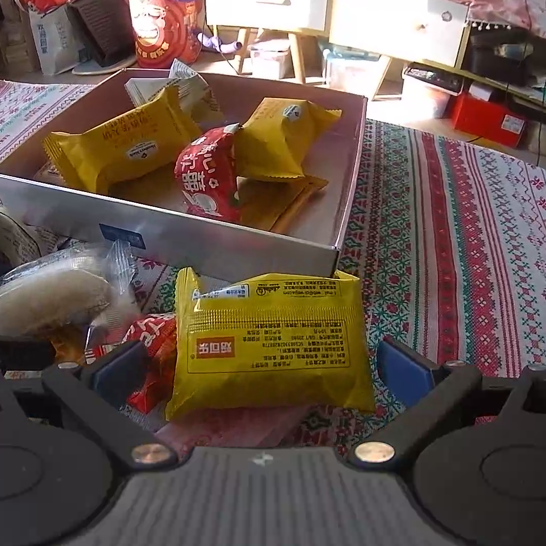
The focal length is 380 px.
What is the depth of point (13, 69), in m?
1.356
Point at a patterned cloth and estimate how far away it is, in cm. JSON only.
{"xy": [494, 240], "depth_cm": 25.5}
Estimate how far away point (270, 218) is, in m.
0.238
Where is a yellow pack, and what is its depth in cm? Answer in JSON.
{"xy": [272, 342], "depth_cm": 13.3}
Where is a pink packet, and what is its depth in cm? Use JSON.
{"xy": [233, 429], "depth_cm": 13.7}
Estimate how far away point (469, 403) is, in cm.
7.4
